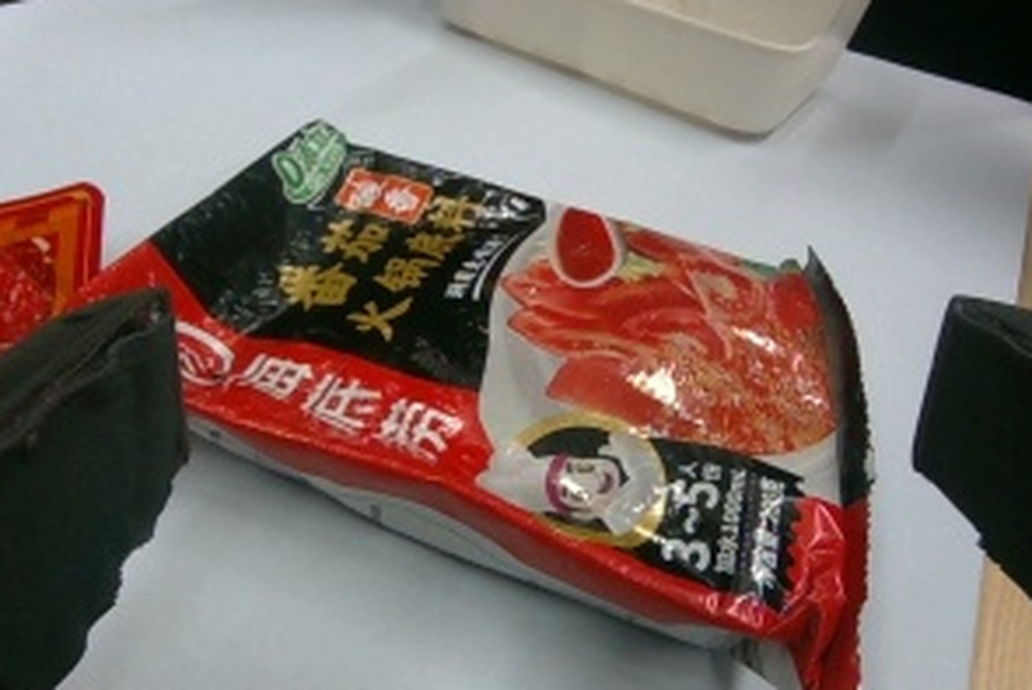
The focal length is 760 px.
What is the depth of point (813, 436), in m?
0.180
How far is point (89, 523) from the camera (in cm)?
6.8
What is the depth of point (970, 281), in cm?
31.1
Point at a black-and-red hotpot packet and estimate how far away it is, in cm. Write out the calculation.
Location: (554, 383)
Edges: (183, 214), (866, 504)
Size in the image = sqrt((866 - 183)^2 + (504 - 214)^2) = 742 px
Real size: about 19.5 cm
Distance from the camera = focal length * real size / size in the image = 760 * 19.5 / 742 = 20.0 cm
